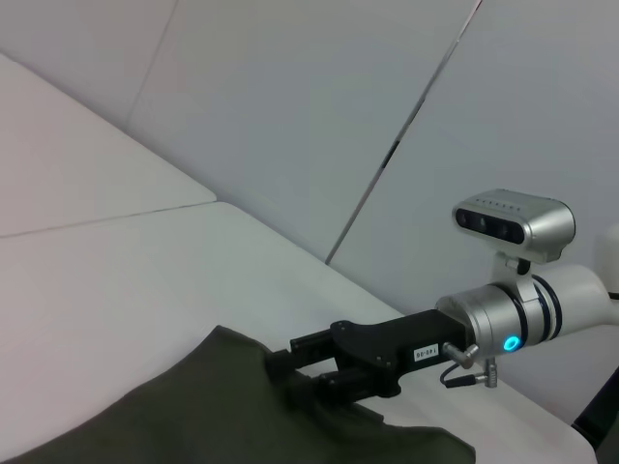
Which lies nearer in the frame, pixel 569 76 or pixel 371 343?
pixel 371 343

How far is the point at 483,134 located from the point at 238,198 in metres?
0.352

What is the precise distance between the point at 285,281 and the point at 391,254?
0.177 meters

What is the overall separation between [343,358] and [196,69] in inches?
22.19

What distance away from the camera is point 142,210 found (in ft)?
2.246

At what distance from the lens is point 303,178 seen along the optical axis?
32.72 inches

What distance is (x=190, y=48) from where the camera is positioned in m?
0.855

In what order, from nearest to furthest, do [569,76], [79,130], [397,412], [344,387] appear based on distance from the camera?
[344,387]
[397,412]
[569,76]
[79,130]

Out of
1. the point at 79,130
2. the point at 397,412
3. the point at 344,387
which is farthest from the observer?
the point at 79,130

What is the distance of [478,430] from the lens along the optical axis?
0.613 metres

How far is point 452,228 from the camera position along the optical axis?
0.775m

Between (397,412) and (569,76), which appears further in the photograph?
(569,76)

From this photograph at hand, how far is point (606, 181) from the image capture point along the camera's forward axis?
0.709 m

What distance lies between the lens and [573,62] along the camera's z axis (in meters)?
0.698

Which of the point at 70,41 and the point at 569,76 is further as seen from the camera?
the point at 70,41

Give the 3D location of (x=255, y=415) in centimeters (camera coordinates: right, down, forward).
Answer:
(-3.2, 12.4, 40.9)

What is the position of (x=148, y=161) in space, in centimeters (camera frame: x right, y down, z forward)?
(-22.2, -10.6, 85.0)

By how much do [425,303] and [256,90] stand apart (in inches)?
14.87

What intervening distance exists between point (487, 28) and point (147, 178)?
47.0 cm

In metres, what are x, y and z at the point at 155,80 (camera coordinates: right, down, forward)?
(-0.220, -0.231, 0.883)

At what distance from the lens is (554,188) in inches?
28.69

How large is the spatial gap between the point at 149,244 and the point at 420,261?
1.204 feet

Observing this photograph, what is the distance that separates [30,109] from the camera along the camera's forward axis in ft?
2.622
